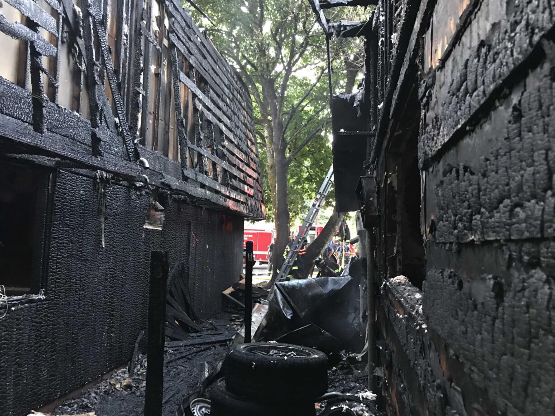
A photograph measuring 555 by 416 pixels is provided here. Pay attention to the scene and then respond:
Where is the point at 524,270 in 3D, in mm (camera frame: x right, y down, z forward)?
(474, 120, 800)

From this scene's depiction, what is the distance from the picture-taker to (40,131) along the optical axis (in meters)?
3.74

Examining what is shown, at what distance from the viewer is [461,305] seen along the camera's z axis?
121 cm

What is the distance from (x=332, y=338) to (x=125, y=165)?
3.88m

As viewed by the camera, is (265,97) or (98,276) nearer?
(98,276)

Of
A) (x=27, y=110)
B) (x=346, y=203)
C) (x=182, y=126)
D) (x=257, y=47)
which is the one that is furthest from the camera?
(x=257, y=47)

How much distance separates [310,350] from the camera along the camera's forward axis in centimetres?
462

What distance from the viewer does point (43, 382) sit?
424cm

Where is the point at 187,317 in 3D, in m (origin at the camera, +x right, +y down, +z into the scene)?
(-1.74, 2.13, 8.10)

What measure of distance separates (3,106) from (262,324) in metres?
4.87

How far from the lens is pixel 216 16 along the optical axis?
18.0 metres

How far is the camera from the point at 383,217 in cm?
423

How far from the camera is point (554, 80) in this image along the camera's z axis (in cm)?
70

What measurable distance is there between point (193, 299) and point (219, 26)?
13290 mm

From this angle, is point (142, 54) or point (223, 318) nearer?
point (142, 54)

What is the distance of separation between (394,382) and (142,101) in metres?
5.11

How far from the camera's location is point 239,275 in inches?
529

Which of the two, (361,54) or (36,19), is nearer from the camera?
(36,19)

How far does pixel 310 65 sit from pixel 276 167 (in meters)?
6.03

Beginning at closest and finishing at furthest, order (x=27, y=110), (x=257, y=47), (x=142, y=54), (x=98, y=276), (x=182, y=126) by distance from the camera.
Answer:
(x=27, y=110) → (x=98, y=276) → (x=142, y=54) → (x=182, y=126) → (x=257, y=47)

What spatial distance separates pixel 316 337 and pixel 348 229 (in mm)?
20875

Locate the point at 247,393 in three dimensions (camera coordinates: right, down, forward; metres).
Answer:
(-0.27, 1.69, 3.81)

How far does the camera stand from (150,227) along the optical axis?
650 centimetres
